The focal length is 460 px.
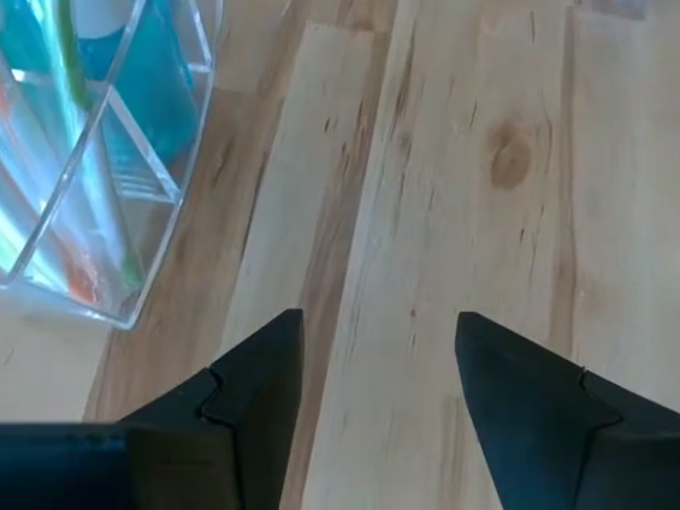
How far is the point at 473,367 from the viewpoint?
94 millimetres

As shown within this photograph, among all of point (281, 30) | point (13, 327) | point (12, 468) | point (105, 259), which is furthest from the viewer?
point (281, 30)

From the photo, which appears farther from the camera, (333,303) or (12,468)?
(333,303)

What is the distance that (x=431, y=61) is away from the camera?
230 mm

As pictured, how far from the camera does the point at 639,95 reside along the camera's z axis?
23.0 centimetres

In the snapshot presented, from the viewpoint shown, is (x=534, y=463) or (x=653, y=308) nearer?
(x=534, y=463)

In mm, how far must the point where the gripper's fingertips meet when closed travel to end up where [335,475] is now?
86

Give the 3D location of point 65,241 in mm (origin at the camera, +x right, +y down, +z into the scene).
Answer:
(-85, -4, 141)

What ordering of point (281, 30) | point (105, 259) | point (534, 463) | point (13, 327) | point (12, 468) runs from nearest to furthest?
point (12, 468) → point (534, 463) → point (105, 259) → point (13, 327) → point (281, 30)

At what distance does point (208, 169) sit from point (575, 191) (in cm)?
16.9

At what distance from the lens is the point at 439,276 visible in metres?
0.197

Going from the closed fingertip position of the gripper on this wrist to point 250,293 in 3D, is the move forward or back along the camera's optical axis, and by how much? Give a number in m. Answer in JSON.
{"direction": "forward", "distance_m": 0.081}

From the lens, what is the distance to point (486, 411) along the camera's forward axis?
0.089m

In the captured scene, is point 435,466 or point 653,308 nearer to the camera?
point 435,466

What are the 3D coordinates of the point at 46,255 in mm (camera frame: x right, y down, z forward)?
(-87, 0, 134)

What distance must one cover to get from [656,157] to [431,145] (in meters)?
0.110

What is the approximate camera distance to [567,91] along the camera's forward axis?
22.8 centimetres

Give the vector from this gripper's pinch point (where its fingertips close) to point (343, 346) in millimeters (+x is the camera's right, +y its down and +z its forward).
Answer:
(-8, 17, 76)

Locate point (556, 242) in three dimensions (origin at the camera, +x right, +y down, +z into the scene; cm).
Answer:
(9.7, -0.5, 20.5)

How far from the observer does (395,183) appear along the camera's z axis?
21.0 cm

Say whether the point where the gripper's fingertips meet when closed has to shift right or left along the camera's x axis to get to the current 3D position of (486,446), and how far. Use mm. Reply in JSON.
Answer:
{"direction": "right", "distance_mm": 19}

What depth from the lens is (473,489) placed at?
0.169 metres

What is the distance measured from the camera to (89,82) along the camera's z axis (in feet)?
0.414

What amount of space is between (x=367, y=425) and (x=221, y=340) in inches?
2.61

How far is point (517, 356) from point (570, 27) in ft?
0.751

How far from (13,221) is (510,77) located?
219mm

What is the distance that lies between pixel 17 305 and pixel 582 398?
0.204 meters
